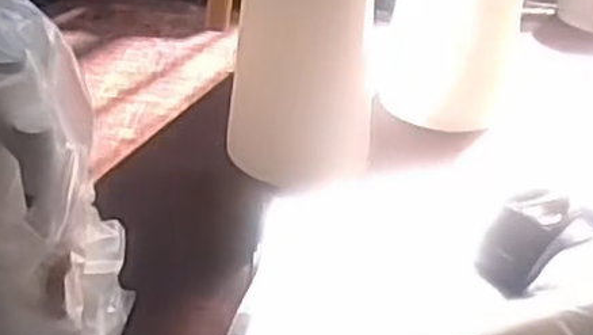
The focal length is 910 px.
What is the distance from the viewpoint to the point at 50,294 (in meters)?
0.49

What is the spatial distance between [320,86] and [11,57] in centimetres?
36.6

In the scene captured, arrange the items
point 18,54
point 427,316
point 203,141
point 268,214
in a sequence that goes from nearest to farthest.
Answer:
point 18,54, point 427,316, point 268,214, point 203,141

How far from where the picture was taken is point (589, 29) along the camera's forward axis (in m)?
1.12

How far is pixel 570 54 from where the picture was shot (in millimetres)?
1082

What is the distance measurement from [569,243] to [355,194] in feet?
0.60

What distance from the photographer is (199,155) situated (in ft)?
2.81

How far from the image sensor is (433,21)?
88.9 centimetres

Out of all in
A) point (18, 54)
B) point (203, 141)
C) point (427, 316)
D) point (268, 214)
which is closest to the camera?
point (18, 54)

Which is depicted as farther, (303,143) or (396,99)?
(396,99)

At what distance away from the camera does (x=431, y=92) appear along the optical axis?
35.57 inches

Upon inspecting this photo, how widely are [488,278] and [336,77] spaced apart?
0.21 m

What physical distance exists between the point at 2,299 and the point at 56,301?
1.33 inches

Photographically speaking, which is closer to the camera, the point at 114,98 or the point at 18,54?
the point at 18,54

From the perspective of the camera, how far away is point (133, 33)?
1.04 meters

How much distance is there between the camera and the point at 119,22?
106.0 cm

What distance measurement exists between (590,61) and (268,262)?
0.55 m

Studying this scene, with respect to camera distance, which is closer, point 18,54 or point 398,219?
point 18,54

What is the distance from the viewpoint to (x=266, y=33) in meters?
0.78

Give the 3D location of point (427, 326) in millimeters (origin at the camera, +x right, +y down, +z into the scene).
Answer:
(94, 114, 663)

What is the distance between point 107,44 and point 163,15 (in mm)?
103

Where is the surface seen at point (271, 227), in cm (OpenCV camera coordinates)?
(-2.1, 4.9, 74.1)

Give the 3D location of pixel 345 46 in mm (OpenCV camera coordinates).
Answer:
(42, -103, 778)
